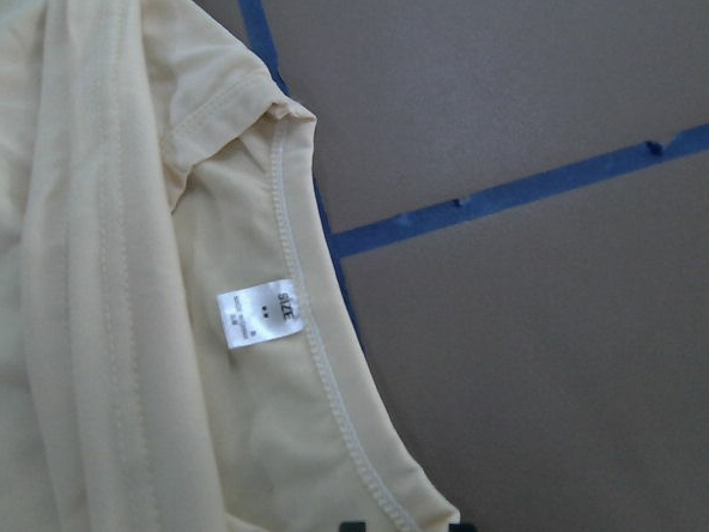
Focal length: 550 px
Tell me the distance from the viewpoint to the point at x=353, y=72. Round it.
=> 23 centimetres.
camera to the point at x=490, y=222 distance pls
Round it.
=> 20 centimetres.
Between the point at x=340, y=43 and the point at x=305, y=506, which is nearer the lens?
=> The point at x=305, y=506.
depth from camera for the point at x=464, y=312
Round it.
=> 19 centimetres.
